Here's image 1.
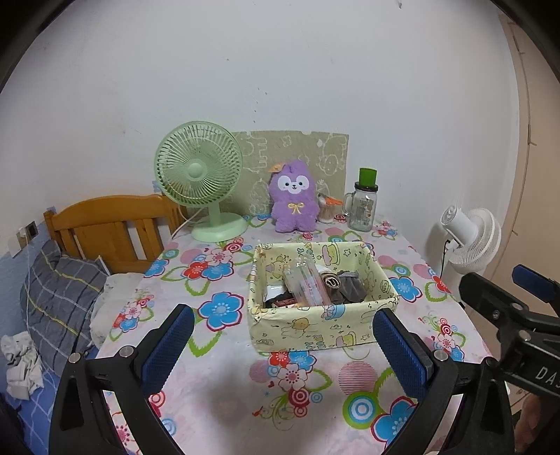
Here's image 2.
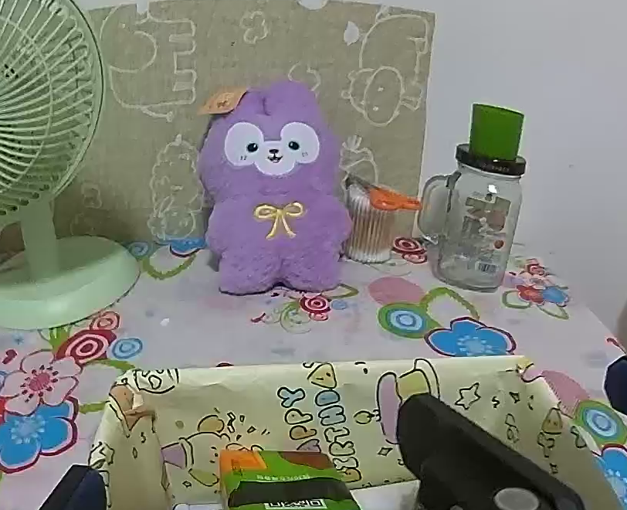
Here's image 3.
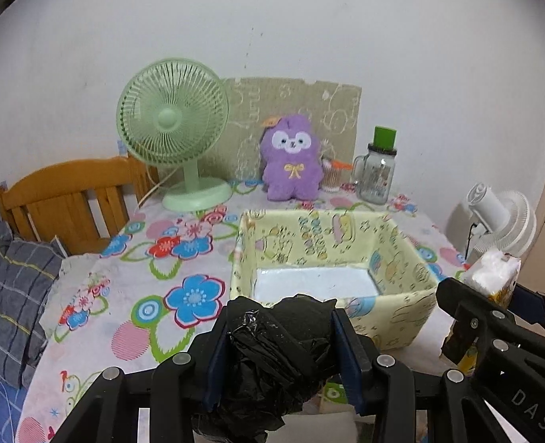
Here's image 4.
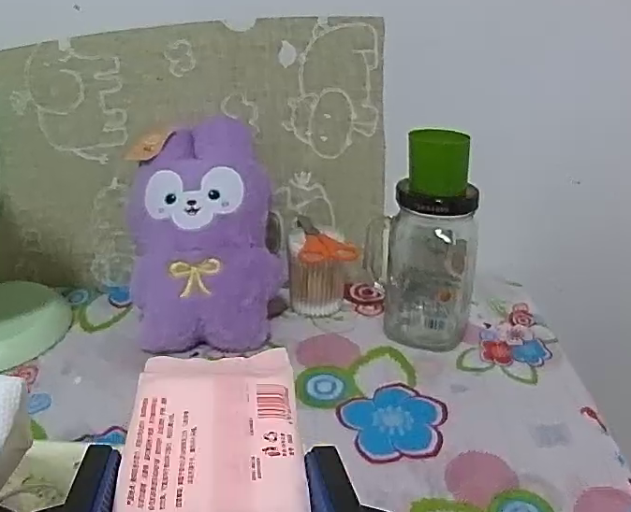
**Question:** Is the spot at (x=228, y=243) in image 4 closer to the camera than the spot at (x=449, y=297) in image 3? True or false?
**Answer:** False.

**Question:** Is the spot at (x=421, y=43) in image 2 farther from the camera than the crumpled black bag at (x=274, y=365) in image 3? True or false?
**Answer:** True.

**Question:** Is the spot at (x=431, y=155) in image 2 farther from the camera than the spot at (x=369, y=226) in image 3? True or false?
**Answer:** True.

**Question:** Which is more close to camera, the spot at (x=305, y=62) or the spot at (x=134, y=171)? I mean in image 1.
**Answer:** The spot at (x=305, y=62).

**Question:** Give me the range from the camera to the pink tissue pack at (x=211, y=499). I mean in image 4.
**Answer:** About 10.0 cm.

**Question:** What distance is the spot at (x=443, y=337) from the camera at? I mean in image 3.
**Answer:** About 23.2 cm.

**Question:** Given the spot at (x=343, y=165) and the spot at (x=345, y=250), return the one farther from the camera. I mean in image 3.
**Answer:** The spot at (x=343, y=165).

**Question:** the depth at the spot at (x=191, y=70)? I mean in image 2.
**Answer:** About 48.0 cm.

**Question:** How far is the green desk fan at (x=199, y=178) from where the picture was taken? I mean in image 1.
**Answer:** About 43.9 cm.

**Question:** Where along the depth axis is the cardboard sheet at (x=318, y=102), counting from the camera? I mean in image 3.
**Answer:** About 57.3 cm.

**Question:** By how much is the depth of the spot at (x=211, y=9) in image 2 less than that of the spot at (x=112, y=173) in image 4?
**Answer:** 12.2 cm.

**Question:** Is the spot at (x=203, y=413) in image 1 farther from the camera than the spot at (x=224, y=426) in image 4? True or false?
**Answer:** True.

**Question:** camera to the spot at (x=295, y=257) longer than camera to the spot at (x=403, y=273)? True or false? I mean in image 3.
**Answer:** True.

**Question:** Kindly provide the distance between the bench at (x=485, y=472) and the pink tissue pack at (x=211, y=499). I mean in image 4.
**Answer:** About 31.3 cm.

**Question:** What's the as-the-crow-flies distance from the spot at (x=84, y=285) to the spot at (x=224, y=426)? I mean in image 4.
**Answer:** About 55.6 cm.

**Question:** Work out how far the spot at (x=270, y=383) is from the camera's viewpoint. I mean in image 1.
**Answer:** About 24.3 cm.

